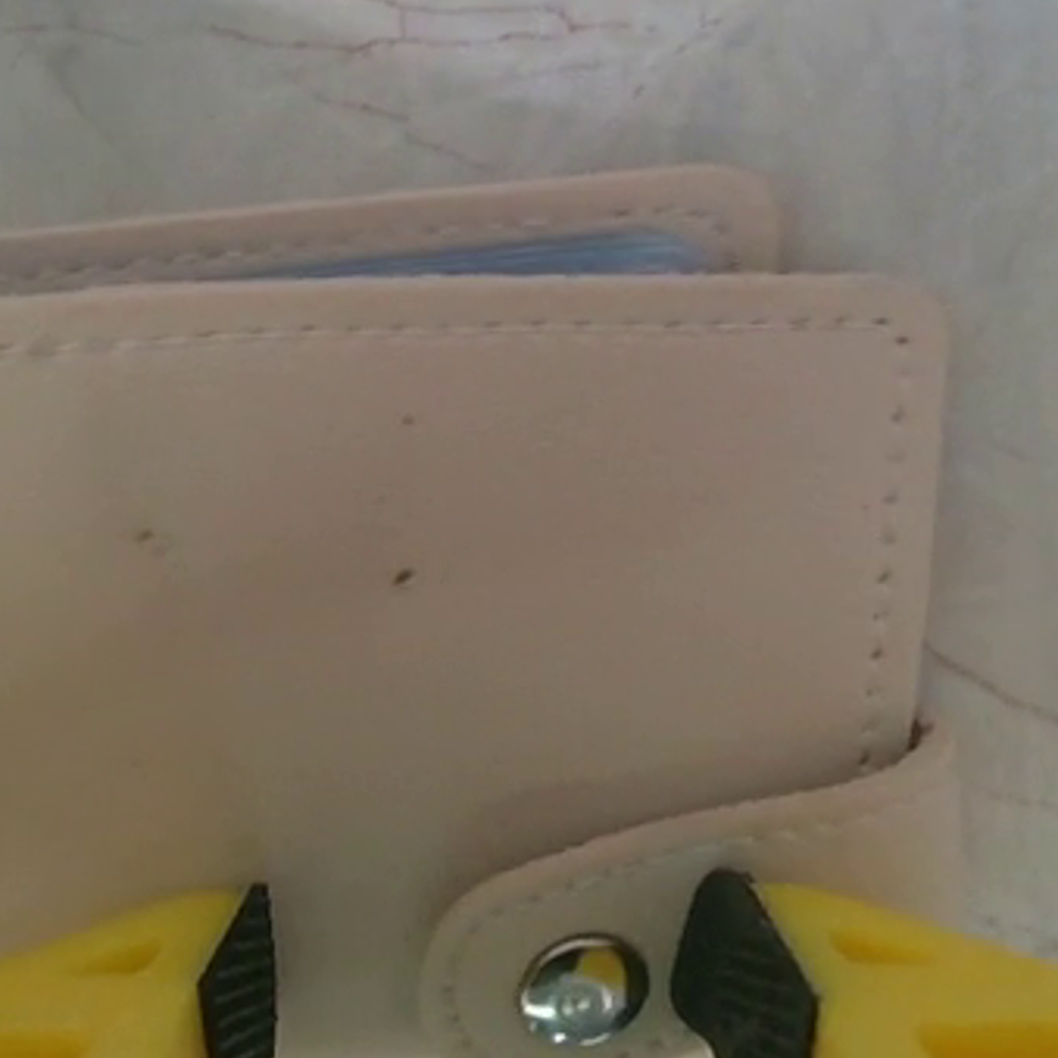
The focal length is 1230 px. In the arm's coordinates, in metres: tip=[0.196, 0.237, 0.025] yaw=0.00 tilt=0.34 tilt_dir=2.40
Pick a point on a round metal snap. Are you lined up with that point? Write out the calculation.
Round metal snap: pixel (585, 997)
Going straight down, the gripper lands at: (494, 950)
Offset right in the image ≈ 0.007 m
Offset up in the image ≈ -0.002 m
Image right, in the arm's axes = (cos(yaw), sin(yaw)) = (cos(0.00), sin(0.00)) = (1.000, 0.000)
Image up, in the arm's axes = (-sin(yaw), cos(yaw)) = (0.000, 1.000)
Move = offset right × image right + offset up × image up = 0.007 × (1.000, 0.000) + (-0.002) × (0.000, 1.000) = (0.007, -0.002) m
Goal = tip + move = (0.196, 0.237) + (0.007, -0.002) = (0.203, 0.235) m
Distance to move = √(0.007² + (-0.002)²) = 0.007 m
Lined up (within 0.02 m)? 0.007 < 0.02, so yes
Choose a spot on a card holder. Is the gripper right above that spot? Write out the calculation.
Card holder: pixel (404, 600)
Going straight down, the gripper lands at: (494, 950)
Offset right in the image ≈ -0.005 m
Offset up in the image ≈ 0.029 m
Image right, in the arm's axes = (cos(yaw), sin(yaw)) = (cos(0.00), sin(0.00)) = (1.000, 0.000)
Image up, in the arm's axes = (-sin(yaw), cos(yaw)) = (0.000, 1.000)
Move = offset right × image right + offset up × image up = -0.005 × (1.000, 0.000) + 0.029 × (0.000, 1.000) = (-0.005, 0.029) m
Goal = tip + move = (0.196, 0.237) + (-0.005, 0.029) = (0.191, 0.266) m
Distance to move = √((-0.005)² + 0.029²) = 0.029 m
Lined up (within 0.02 m)? 0.029 ≥ 0.02, so no
